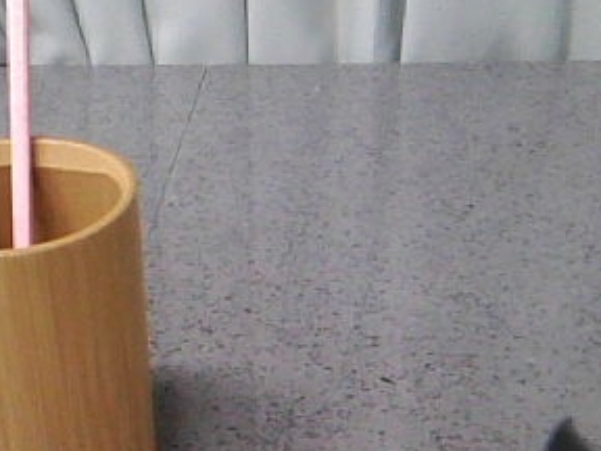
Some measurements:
- nearer the camera? the surface at (80,122) or the surface at (167,218)
- The surface at (167,218)
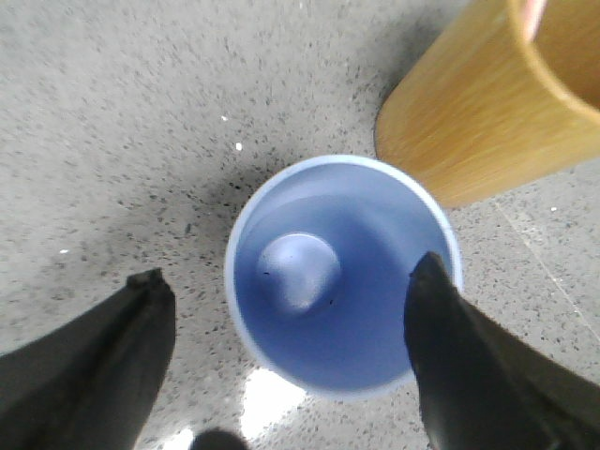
- nearer the camera? the surface at (377,254) or the surface at (469,394)
- The surface at (469,394)
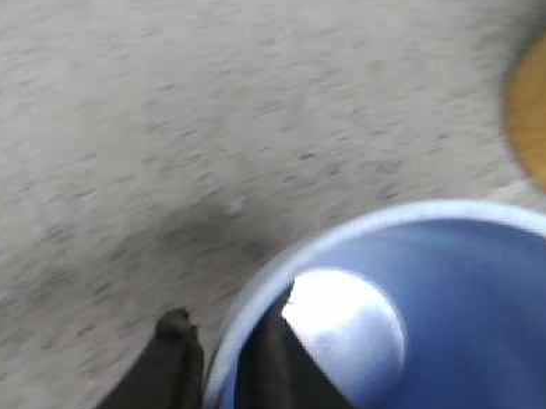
- nearer the camera? the surface at (228,147) or the surface at (171,369)
- The surface at (171,369)
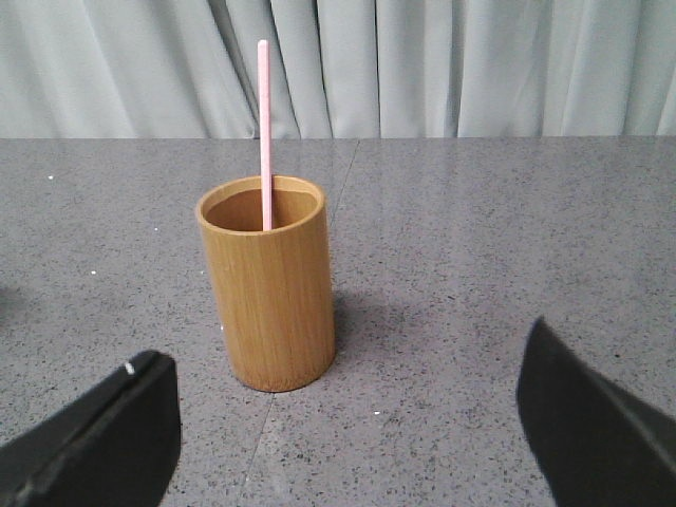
- nearer the camera? the surface at (475,439) or the surface at (32,255)
- The surface at (475,439)
